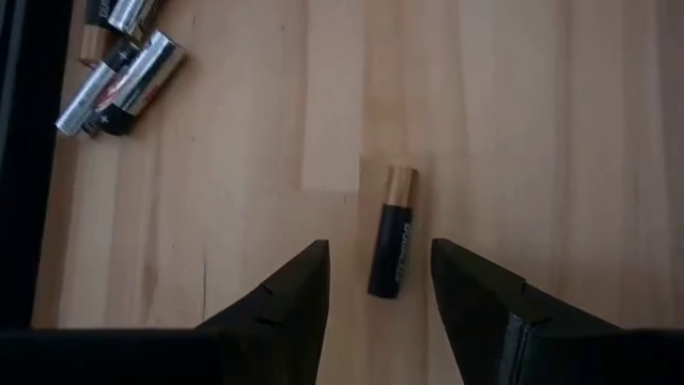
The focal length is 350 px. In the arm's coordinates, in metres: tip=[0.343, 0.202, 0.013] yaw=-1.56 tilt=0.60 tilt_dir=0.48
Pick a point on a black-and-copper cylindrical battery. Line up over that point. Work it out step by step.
Black-and-copper cylindrical battery: at (398, 213)
Going straight down, the gripper lands at: (378, 255)
Gap right in the picture ≈ 0.007 m
Gap up in the picture ≈ 0.013 m
Picture right, in the arm's axes = (cos(yaw), sin(yaw)) = (cos(-1.56), sin(-1.56)) = (0.011, -1.000)
Picture up, in the arm's axes = (-sin(yaw), cos(yaw)) = (1.000, 0.011)
Move = gap right × picture right + gap up × picture up = 0.007 × (0.011, -1.000) + 0.013 × (1.000, 0.011) = (0.013, -0.007) m
Goal = tip + move = (0.343, 0.202) + (0.013, -0.007) = (0.356, 0.195) m
Length of the move = √(0.013² + (-0.007)²) = 0.015 m
Lined up already (within 0.02 m)? 0.015 < 0.02, so yes
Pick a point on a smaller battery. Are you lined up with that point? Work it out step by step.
Smaller battery: at (139, 20)
Going straight down, the gripper lands at: (378, 255)
Gap right in the picture ≈ -0.105 m
Gap up in the picture ≈ 0.103 m
Picture right, in the arm's axes = (cos(yaw), sin(yaw)) = (cos(-1.56), sin(-1.56)) = (0.011, -1.000)
Picture up, in the arm's axes = (-sin(yaw), cos(yaw)) = (1.000, 0.011)
Move = gap right × picture right + gap up × picture up = -0.105 × (0.011, -1.000) + 0.103 × (1.000, 0.011) = (0.102, 0.106) m
Goal = tip + move = (0.343, 0.202) + (0.102, 0.106) = (0.445, 0.308) m
Length of the move = √(0.102² + 0.106²) = 0.147 m
Lined up (within 0.02 m)? 0.147 ≥ 0.02, so no
